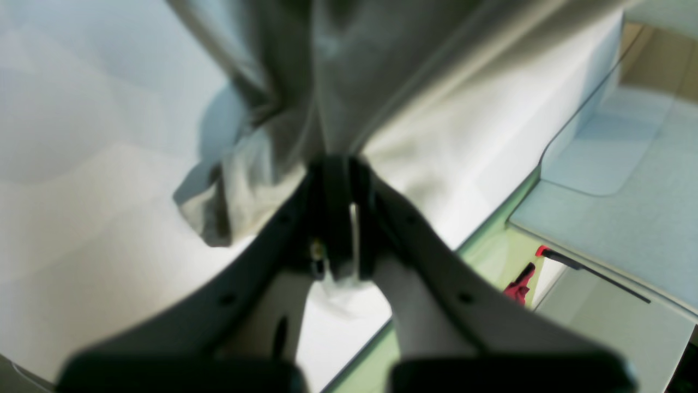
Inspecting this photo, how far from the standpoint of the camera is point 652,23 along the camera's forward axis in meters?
0.458

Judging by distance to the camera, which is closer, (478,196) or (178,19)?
(178,19)

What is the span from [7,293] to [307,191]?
0.146 m

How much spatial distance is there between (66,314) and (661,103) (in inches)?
31.25

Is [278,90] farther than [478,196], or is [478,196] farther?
[478,196]

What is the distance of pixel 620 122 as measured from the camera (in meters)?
0.513

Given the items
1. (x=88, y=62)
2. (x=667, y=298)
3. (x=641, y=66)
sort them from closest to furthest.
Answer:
(x=88, y=62)
(x=667, y=298)
(x=641, y=66)

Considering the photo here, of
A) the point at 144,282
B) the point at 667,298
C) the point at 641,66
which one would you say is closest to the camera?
the point at 144,282

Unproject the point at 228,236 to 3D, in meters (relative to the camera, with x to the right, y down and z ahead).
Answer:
(-0.068, 0.022, 0.167)

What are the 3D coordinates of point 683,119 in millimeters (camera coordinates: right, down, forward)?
(536, -125, 471)

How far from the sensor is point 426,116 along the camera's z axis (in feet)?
0.840

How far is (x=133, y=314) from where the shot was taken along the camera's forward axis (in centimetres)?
15.5

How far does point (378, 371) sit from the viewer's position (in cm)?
40.4

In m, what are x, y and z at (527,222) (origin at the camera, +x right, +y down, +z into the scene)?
(0.282, 0.041, 0.474)

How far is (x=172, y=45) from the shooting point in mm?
120

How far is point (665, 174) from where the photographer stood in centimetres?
43.1

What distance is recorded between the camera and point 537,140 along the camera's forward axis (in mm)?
439

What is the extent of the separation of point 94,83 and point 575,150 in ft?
2.076

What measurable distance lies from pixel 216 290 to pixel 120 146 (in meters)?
0.101

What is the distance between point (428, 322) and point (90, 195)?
0.479ft

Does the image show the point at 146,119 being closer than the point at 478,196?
Yes

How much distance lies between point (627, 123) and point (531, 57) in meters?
0.333

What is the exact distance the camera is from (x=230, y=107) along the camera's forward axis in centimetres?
14.3
